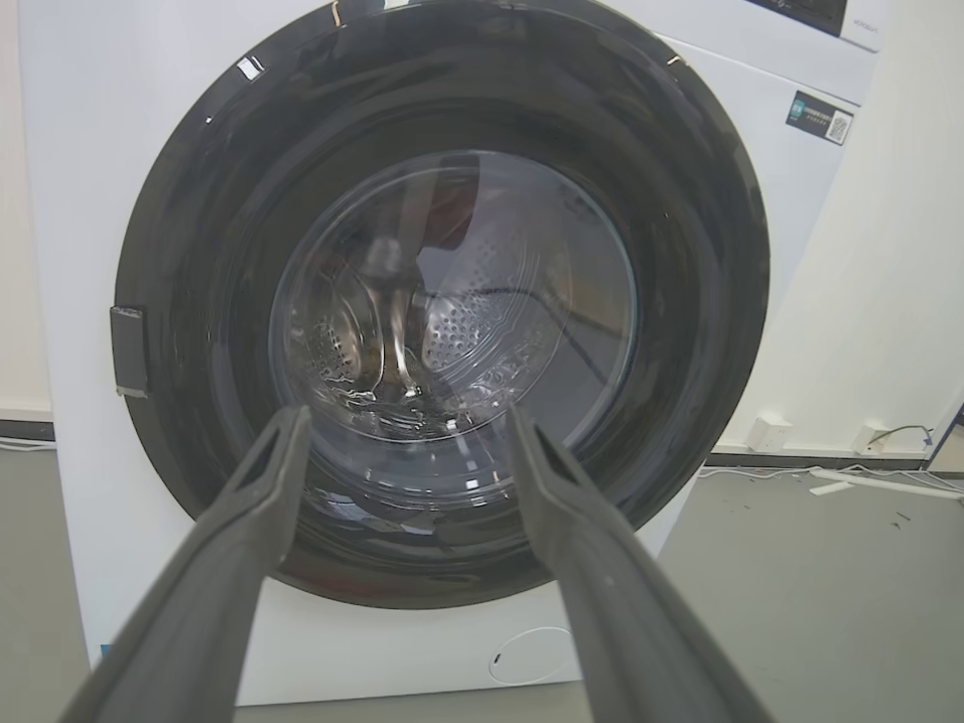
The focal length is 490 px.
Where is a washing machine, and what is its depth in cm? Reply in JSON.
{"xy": [413, 214], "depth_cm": 35.0}
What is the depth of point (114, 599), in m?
0.42
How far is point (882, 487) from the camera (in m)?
1.15
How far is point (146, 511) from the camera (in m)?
0.39
